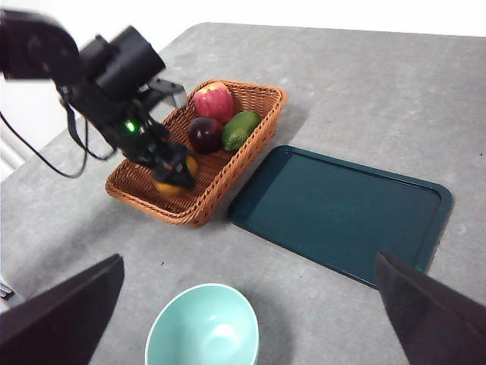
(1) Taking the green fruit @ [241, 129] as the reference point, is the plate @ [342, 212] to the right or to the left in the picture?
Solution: right
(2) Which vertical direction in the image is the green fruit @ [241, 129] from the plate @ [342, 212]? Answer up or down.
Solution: up
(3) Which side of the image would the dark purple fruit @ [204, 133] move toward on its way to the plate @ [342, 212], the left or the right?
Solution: right
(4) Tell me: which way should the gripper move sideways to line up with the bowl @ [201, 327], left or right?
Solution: left
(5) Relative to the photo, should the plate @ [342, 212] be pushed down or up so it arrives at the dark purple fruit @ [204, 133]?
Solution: up
